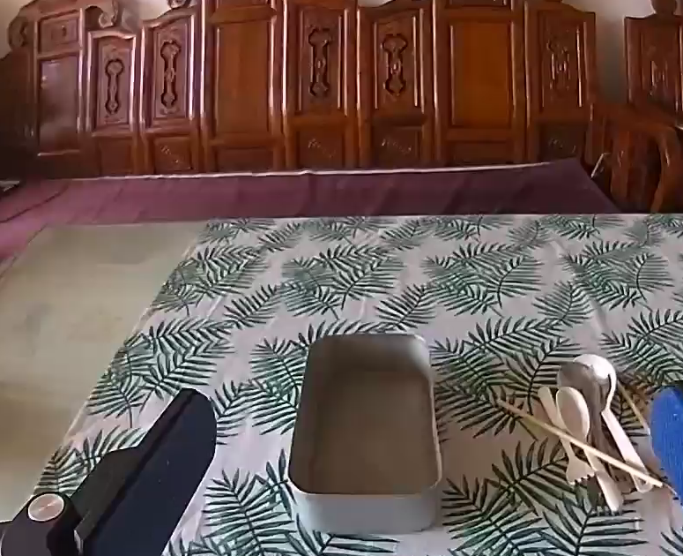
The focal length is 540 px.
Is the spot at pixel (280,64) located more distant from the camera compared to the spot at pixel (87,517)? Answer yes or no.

Yes

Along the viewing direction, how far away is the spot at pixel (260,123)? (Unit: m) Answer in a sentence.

From the lens, the spot at pixel (260,123) is about 1.56 metres away.

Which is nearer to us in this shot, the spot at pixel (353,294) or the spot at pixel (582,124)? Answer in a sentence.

Of the spot at pixel (353,294) and the spot at pixel (582,124), the camera is closer to the spot at pixel (353,294).

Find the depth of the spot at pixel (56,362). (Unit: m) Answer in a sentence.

The estimated depth of the spot at pixel (56,362) from the camera is 0.64 metres.

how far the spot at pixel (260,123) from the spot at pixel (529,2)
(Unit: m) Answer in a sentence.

A straight line from the spot at pixel (260,123) to the spot at pixel (529,2) would be 0.87 metres long.

